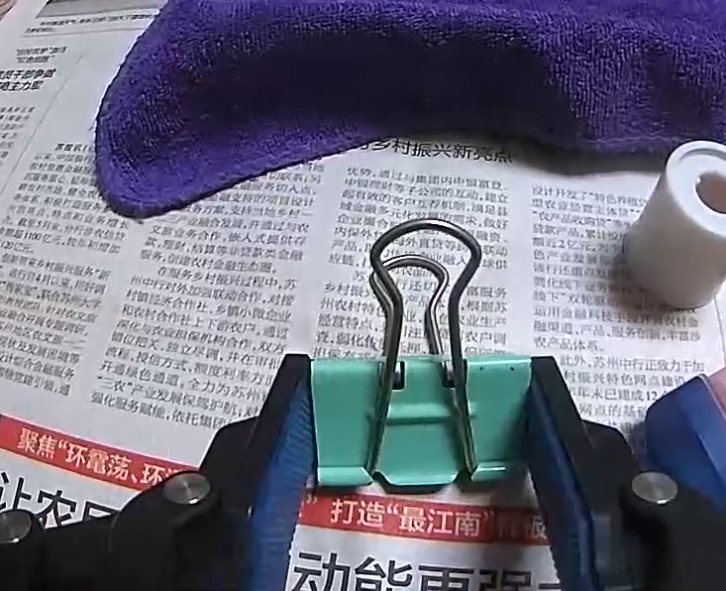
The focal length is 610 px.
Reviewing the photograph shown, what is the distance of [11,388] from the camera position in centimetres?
13.2

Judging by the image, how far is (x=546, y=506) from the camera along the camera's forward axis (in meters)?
0.095

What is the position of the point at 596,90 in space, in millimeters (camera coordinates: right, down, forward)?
(58, -50, 138)

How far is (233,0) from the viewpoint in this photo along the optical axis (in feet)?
0.464

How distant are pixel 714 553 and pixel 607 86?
0.116m

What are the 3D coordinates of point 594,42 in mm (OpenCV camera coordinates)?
(57, -62, 133)

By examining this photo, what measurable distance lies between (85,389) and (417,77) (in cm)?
11.1

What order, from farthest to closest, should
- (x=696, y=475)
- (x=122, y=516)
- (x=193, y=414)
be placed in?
1. (x=193, y=414)
2. (x=696, y=475)
3. (x=122, y=516)

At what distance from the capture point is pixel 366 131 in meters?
0.161

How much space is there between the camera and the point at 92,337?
0.138 meters

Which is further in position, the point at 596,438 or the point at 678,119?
the point at 678,119

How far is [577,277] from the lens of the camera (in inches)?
5.57

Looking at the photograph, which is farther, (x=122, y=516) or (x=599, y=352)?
(x=599, y=352)

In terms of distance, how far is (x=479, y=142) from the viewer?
0.162 m

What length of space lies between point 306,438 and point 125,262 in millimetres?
71

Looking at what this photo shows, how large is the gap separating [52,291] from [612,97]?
153mm

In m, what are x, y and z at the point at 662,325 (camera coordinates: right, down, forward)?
(0.071, 0.009, 0.134)

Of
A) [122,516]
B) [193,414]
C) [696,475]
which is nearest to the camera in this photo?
[122,516]

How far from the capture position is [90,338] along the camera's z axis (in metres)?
0.138

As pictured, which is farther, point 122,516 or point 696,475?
point 696,475

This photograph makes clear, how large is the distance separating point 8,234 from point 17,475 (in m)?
0.070

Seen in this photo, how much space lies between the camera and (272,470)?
87mm

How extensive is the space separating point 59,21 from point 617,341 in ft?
0.742
